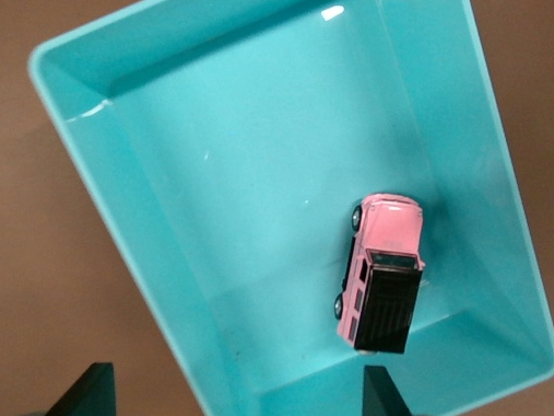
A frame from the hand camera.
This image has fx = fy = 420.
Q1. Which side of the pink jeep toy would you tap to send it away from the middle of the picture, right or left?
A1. Left.

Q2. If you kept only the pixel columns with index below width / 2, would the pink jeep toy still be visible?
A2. No.

